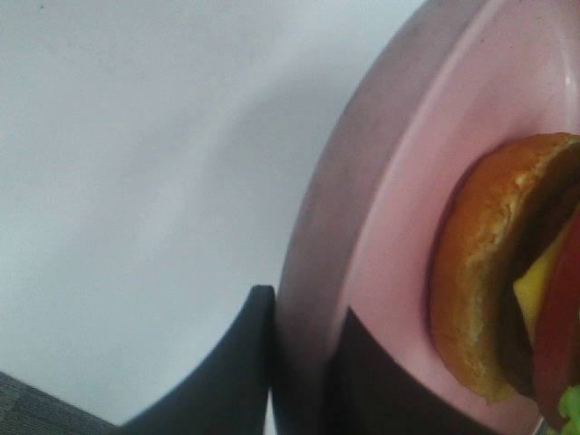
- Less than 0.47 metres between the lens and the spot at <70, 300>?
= yes
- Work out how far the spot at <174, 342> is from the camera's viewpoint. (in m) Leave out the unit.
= 0.265
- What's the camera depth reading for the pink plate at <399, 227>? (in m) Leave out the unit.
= 0.137
